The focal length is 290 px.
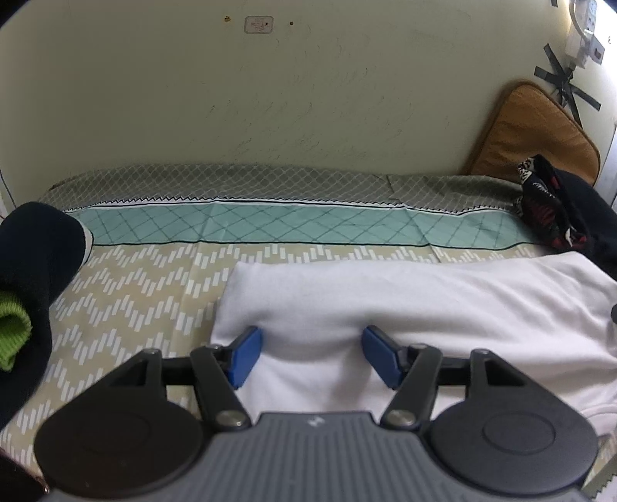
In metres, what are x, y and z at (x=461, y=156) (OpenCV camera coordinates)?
(0.233, -0.173, 0.406)

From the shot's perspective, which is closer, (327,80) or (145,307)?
(145,307)

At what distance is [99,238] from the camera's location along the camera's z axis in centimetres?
24.7

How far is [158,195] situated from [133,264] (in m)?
0.12

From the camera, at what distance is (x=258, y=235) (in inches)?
10.92

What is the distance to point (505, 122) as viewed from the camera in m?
0.34

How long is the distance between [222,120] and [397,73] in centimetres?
23.7

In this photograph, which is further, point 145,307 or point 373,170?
point 373,170

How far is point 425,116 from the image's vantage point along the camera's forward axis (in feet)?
1.17

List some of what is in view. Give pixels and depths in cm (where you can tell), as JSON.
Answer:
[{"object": "white garment", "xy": [404, 297]}, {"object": "green cuff", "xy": [15, 316]}, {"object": "patterned bed cover", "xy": [134, 293], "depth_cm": 20.4}]

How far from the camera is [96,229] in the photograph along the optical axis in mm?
257

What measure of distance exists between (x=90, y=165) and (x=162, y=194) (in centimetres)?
16.6

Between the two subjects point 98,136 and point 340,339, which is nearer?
point 340,339

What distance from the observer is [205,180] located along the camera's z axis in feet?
1.12

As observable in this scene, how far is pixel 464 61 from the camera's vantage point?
295 mm

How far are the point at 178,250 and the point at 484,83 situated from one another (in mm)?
463

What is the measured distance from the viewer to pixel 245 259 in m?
0.25

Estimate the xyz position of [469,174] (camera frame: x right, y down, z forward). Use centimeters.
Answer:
(25.3, -14.8, 42.0)
